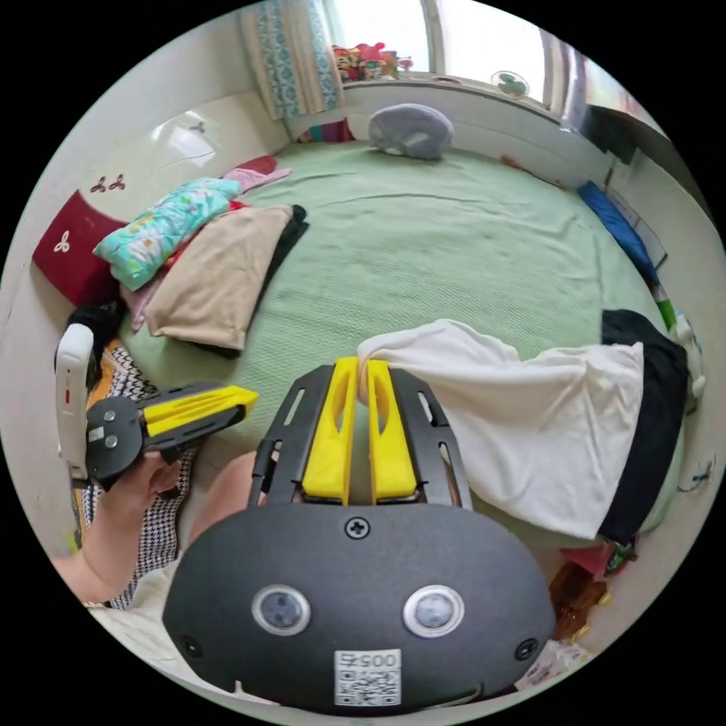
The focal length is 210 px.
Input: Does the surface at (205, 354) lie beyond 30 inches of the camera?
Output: Nope
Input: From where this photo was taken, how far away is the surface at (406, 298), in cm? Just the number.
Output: 33.1
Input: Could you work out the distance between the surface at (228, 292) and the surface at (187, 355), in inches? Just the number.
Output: 6.8
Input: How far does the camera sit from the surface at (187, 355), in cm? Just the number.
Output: 34.7
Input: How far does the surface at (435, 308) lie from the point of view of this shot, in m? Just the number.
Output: 0.317
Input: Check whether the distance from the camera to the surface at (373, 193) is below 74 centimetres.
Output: Yep
